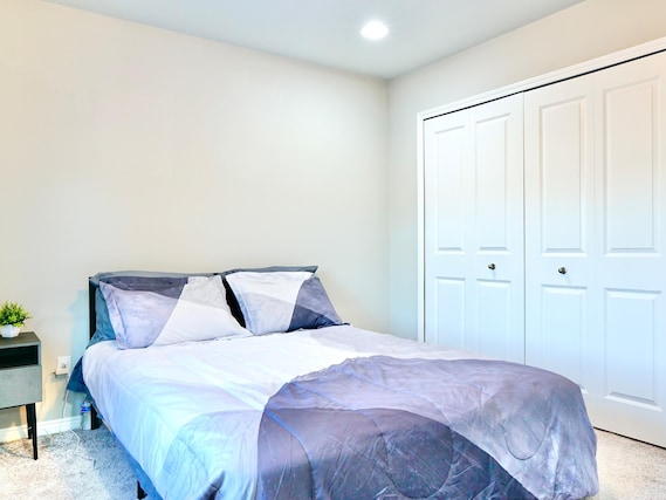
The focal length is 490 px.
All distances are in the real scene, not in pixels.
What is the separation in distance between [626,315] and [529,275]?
0.60 m

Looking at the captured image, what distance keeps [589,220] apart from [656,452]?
1244mm

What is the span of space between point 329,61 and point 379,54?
389 millimetres

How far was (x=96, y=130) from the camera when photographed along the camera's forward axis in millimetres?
2893

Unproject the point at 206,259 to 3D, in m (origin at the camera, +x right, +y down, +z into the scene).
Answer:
(-0.84, 0.06, 3.26)

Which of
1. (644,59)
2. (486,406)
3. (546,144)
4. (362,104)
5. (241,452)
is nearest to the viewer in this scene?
(241,452)

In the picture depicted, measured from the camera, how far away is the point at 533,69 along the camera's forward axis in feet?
10.1

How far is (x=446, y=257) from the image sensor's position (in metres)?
3.66

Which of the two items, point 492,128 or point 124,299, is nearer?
point 124,299

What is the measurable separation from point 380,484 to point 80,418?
2.21m

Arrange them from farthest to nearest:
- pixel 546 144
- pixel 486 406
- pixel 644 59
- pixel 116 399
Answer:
pixel 546 144, pixel 644 59, pixel 116 399, pixel 486 406

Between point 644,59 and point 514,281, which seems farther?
point 514,281

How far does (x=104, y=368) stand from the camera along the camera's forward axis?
225 centimetres

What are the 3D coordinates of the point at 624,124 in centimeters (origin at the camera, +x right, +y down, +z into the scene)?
(157, -67, 263)

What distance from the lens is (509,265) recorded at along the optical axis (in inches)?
126

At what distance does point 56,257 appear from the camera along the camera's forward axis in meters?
2.77

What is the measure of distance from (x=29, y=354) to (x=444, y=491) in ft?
7.09

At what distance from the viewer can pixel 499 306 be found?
3.29 meters

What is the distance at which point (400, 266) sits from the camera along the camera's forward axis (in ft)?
13.3

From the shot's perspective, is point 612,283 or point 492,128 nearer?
point 612,283

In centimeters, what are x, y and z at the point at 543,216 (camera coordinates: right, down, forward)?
(130, -21, 301)

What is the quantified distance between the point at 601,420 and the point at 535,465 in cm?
140

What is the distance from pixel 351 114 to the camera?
156 inches
